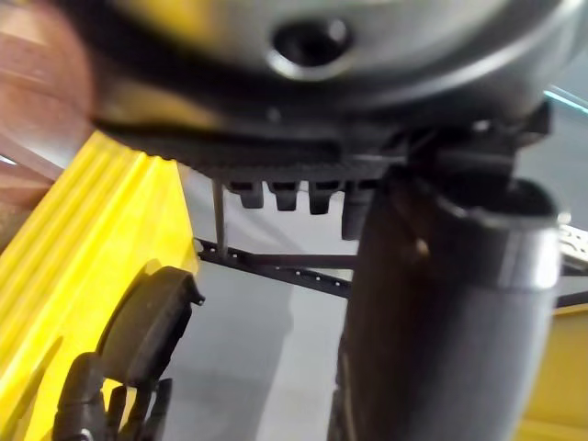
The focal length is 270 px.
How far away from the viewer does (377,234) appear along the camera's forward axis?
62 millimetres

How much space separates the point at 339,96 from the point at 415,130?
16mm

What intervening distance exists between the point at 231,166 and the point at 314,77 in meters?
0.028

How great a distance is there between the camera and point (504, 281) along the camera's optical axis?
4.3 cm

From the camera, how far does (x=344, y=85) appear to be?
0.043 meters

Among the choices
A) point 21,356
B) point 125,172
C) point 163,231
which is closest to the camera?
point 21,356

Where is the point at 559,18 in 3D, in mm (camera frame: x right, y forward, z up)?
(36, 38, 31)

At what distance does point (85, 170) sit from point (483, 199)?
0.881 ft

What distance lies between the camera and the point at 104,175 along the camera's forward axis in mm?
219

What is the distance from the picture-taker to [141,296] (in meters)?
0.302

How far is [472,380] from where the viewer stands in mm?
47

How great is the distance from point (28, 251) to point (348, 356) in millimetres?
234

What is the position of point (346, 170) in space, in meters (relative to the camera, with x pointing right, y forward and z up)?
(0.009, 0.062, 0.015)

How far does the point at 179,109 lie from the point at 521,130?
2.43 inches

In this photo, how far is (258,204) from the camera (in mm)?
113

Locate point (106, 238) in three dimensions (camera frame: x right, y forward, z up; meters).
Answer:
(-0.159, 0.218, -0.002)

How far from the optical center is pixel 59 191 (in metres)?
0.205

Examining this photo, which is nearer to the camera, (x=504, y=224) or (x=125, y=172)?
(x=504, y=224)

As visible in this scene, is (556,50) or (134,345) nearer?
(556,50)

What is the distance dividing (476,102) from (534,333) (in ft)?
0.128

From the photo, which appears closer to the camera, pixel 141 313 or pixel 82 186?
pixel 82 186

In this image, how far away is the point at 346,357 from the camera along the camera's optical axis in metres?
0.071

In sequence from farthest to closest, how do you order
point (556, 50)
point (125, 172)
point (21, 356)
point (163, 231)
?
point (163, 231), point (125, 172), point (21, 356), point (556, 50)
